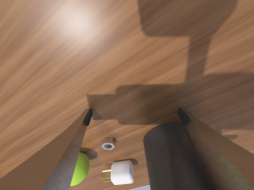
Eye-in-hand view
* **true distance the ball at [80, 169] to the charger at [119, 173]:** 6.0 centimetres.
* **true distance the nut at [108, 142] to the point at [41, 112]:** 8.6 centimetres.
* **true distance the point at [22, 135] to the mug at [174, 159]:** 18.5 centimetres.
* **true distance the point at [230, 131] to the point at [212, 126]:** 3.0 centimetres.
* **true distance the point at [115, 157] to the point at [113, 149]:** 2.5 centimetres.
* **the mug at [174, 159]/the ball at [80, 169] closer to camera:** The mug.
* **the point at [95, 158] z-depth:** 18.2 centimetres.
